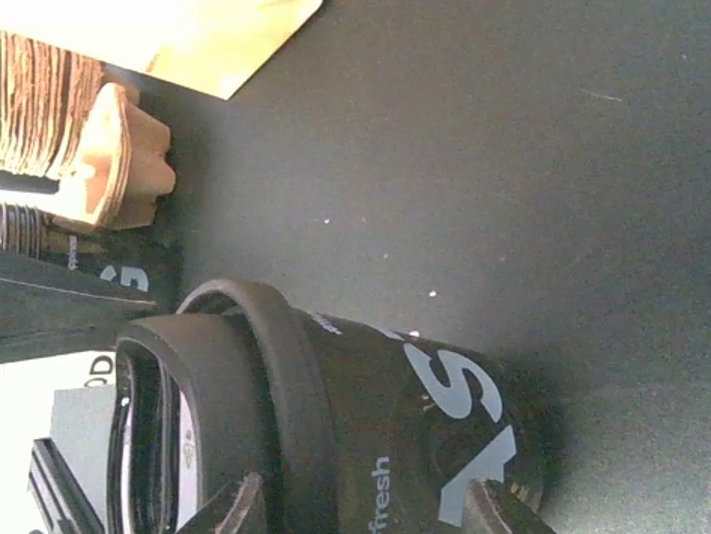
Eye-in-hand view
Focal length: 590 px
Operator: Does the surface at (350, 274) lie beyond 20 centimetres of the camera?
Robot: Yes.
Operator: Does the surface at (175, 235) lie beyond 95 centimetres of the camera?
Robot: No.
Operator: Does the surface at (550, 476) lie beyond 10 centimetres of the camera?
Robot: Yes.
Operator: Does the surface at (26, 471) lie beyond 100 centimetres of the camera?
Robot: No.
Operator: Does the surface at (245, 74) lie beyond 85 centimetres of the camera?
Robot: No.
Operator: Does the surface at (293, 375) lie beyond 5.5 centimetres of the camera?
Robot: Yes.
